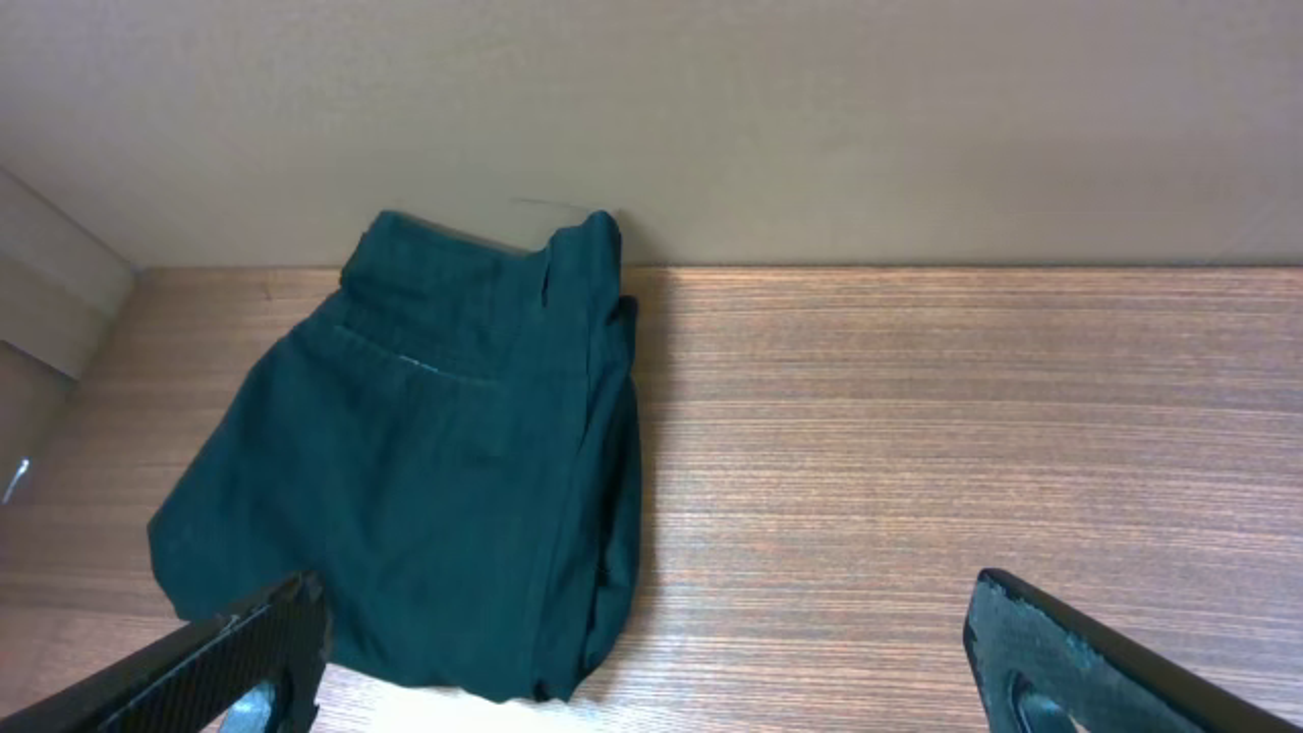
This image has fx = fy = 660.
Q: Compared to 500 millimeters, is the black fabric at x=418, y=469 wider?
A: Nope
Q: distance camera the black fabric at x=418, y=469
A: The black fabric at x=418, y=469 sits 15.7 inches from the camera.
